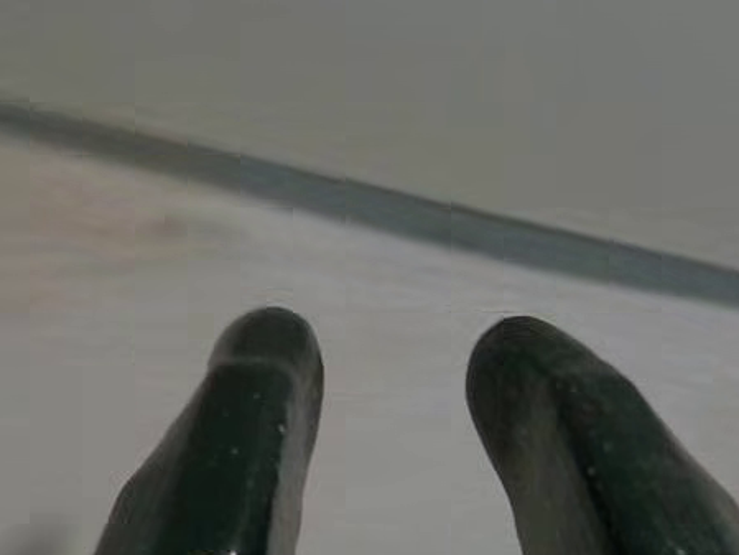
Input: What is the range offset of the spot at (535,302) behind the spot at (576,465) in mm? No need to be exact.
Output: 105
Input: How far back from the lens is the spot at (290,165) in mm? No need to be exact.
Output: 143
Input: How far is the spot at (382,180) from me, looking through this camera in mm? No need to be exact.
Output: 148
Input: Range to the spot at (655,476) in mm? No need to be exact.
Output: 62
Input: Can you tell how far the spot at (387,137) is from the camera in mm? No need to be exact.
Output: 143
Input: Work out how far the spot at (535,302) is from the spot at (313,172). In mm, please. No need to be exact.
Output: 67
